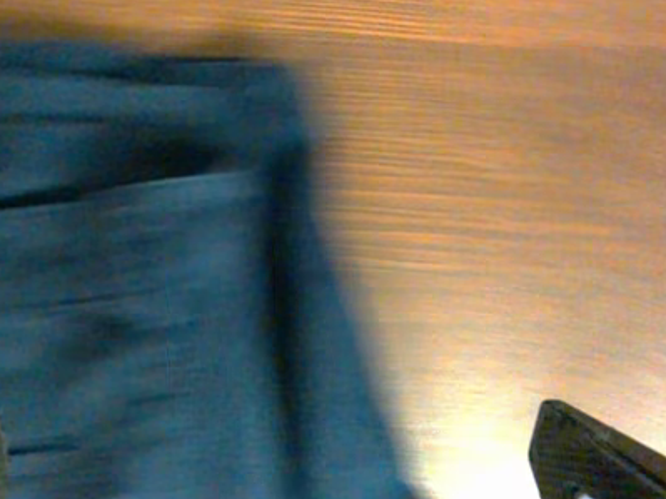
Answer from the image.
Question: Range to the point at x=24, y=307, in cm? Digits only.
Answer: 21.0

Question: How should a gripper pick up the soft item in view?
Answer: Pinch a fold or edge of the fabric gently and lift it slowly.

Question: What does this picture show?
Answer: A blurry close-up shows a dark blue piece of fabric lying on a wood-grain surface, with a dark object poking in at the lower right corner.

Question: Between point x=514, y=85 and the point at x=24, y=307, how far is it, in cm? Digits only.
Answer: 23.8

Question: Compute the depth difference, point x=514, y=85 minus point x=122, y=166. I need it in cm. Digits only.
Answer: 3.6

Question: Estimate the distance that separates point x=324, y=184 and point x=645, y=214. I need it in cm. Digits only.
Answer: 15.8

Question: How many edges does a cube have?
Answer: Twelve edges

